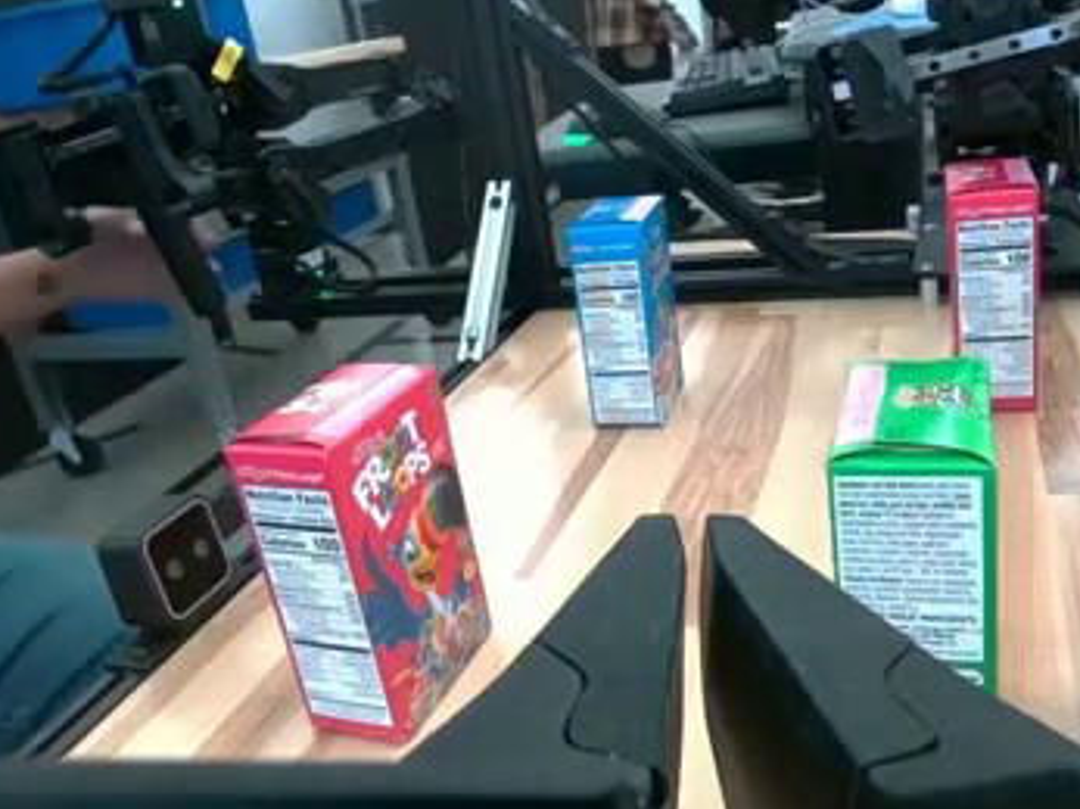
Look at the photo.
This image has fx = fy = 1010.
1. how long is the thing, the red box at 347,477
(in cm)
12.9 cm
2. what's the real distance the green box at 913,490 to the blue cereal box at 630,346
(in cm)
32.0 cm
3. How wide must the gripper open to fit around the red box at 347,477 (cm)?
7.6 cm
